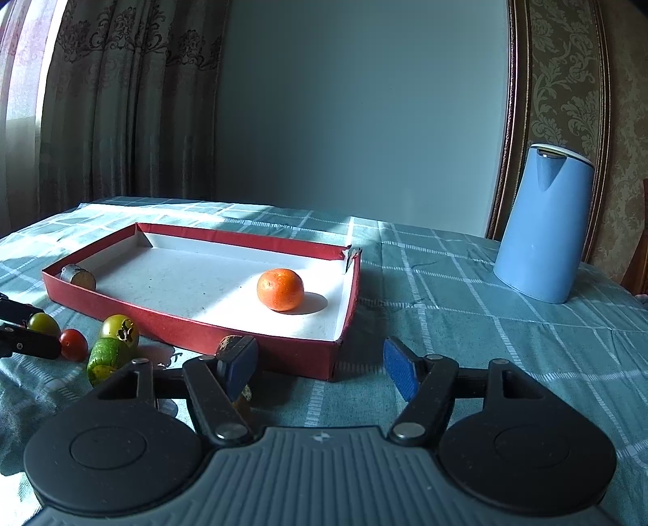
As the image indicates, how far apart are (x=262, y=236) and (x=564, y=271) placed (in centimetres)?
43.9

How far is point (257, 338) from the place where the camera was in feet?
0.63

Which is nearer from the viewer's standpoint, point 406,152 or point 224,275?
point 224,275

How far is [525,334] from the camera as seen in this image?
27.3 cm

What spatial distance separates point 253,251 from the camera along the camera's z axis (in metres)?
0.38

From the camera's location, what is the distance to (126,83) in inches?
29.50

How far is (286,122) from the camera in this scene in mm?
1139

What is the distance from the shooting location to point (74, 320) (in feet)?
0.71

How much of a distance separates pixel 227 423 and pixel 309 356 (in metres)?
0.14

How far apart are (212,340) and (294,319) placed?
9.0cm

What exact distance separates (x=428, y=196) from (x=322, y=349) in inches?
38.18

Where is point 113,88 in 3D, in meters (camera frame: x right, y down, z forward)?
(-0.680, -0.598, 0.689)

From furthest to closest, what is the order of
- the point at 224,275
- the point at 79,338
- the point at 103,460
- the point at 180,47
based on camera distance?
the point at 180,47 → the point at 224,275 → the point at 79,338 → the point at 103,460

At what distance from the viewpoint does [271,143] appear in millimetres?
1194

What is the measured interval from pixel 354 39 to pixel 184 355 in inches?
47.91

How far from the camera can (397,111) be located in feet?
3.17

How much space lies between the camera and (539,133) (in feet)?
2.32

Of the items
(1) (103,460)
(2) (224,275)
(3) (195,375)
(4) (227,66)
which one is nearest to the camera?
(1) (103,460)

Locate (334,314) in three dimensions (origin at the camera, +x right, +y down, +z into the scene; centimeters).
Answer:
(1.4, 4.3, 28.6)

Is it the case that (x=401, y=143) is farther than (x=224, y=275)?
Yes

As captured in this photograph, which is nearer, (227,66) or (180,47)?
(180,47)

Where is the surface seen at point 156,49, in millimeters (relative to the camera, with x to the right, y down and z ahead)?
(-606, -811, 775)

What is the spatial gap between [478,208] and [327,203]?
58.2cm
